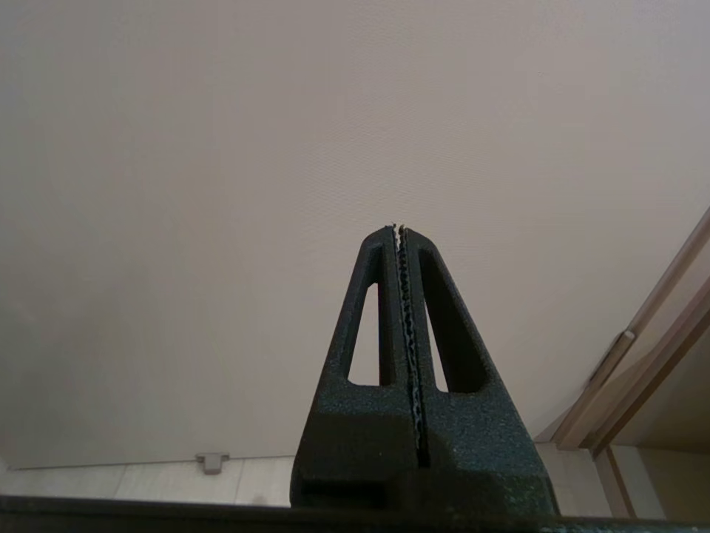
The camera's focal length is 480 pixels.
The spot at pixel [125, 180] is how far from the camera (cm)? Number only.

42.1

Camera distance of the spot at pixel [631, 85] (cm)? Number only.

41.5

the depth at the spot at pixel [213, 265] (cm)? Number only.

49.9

